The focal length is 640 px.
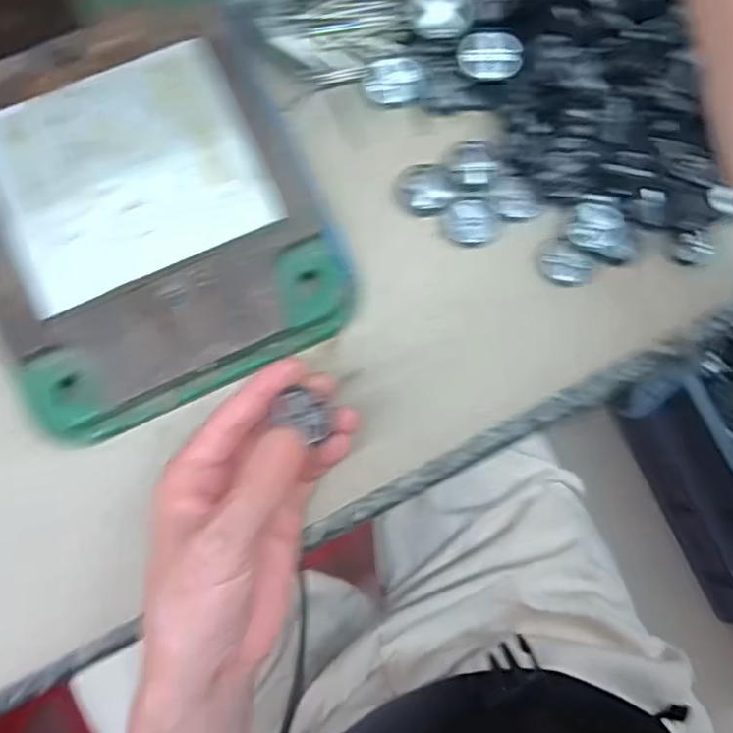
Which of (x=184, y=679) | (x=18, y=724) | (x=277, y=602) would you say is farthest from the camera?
(x=18, y=724)

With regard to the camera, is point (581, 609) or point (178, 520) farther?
point (581, 609)

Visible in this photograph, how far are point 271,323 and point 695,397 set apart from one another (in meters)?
0.78

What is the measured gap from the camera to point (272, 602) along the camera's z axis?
284 millimetres

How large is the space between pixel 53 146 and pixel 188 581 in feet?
0.62

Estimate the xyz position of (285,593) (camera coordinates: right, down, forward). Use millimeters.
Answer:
(-36, 100, 289)

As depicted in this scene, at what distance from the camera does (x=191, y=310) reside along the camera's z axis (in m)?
0.28

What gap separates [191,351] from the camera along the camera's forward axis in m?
0.28

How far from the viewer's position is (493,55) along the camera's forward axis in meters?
0.33

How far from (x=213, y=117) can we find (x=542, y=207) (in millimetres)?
176

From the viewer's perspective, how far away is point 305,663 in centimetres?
47.1

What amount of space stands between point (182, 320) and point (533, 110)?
21.3cm

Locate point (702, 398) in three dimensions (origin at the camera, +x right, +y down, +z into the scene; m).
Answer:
(0.449, 0.041, 0.880)

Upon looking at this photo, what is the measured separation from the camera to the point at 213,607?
251mm

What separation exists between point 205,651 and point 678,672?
0.34m

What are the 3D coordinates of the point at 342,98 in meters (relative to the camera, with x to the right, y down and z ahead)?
(-0.013, -0.145, 0.338)

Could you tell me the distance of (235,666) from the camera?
266mm

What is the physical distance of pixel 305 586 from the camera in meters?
0.50

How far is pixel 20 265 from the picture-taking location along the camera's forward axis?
26.1 centimetres

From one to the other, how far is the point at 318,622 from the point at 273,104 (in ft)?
1.21

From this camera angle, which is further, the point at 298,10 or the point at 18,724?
the point at 18,724

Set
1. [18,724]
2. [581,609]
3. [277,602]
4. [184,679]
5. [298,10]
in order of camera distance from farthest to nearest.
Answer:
[18,724], [581,609], [298,10], [277,602], [184,679]
